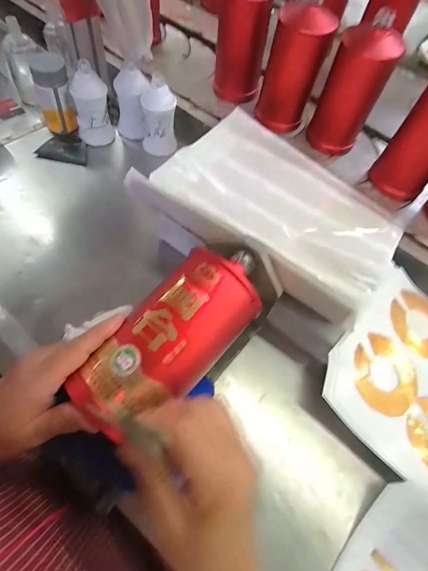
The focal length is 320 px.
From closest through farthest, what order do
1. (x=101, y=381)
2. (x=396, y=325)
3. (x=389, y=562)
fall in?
(x=101, y=381) → (x=389, y=562) → (x=396, y=325)

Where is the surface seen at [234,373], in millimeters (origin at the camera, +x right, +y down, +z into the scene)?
(23, 103, 379)

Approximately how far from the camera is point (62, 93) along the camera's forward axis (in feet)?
1.625

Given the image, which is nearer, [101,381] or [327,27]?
[101,381]

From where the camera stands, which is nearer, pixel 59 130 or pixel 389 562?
pixel 389 562

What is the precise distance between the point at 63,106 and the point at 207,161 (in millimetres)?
260

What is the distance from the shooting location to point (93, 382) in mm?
243

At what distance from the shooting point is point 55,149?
0.523 metres

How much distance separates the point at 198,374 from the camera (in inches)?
11.23

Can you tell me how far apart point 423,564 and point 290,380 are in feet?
0.645

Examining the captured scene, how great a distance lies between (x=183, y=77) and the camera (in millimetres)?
658

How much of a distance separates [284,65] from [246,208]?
256 millimetres

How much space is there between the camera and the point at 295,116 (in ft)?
1.867

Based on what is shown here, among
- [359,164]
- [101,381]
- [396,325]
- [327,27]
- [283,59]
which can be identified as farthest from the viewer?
[359,164]

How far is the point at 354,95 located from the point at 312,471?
517mm

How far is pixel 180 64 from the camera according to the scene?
2.196 feet

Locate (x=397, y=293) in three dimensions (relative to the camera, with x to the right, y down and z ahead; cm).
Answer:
(24.3, 1.0, 42.9)

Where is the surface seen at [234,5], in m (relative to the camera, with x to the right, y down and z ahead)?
(0.031, -0.430, 0.486)

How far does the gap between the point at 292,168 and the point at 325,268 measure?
0.541ft

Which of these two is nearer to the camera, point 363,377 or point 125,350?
point 125,350

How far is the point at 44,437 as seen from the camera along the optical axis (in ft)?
0.802

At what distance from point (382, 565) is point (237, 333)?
248 mm

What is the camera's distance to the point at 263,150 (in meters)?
0.483
